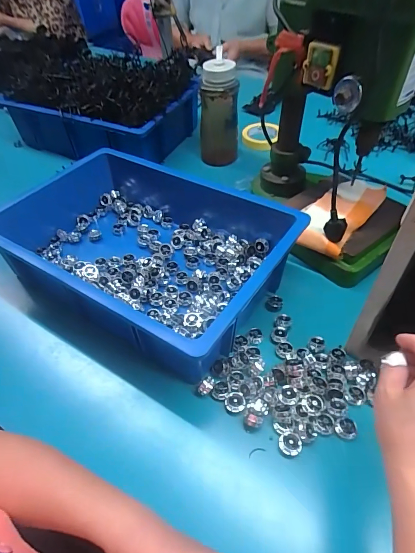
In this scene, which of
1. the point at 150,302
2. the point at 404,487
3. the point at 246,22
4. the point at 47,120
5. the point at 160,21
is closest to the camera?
the point at 404,487

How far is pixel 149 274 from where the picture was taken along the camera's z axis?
581mm

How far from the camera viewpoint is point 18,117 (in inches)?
41.97

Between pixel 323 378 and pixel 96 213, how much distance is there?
0.578 meters

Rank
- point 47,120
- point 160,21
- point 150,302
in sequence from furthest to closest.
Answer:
1. point 160,21
2. point 47,120
3. point 150,302

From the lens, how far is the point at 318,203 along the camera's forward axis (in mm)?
642

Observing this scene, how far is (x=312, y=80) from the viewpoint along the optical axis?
56.0cm

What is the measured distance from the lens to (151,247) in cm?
65.6

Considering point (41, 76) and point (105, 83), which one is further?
point (41, 76)

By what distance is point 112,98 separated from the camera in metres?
0.880

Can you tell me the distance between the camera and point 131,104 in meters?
0.882

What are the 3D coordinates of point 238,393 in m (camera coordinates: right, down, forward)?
(0.040, 0.153, 0.430)

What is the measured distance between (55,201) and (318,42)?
54.7 centimetres

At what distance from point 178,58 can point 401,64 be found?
74.6 centimetres

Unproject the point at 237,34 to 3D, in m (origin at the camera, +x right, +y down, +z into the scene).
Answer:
(0.135, -1.115, 1.731)

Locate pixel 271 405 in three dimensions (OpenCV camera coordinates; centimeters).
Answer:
(8.1, 16.4, 42.0)

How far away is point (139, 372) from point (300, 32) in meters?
0.555

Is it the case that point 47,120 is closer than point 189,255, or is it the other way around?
point 189,255

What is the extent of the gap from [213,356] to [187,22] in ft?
6.545

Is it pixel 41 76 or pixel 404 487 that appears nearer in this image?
pixel 404 487

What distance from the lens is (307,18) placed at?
54.6 centimetres

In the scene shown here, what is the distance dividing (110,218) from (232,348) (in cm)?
45.7

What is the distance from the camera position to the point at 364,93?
50.6 cm
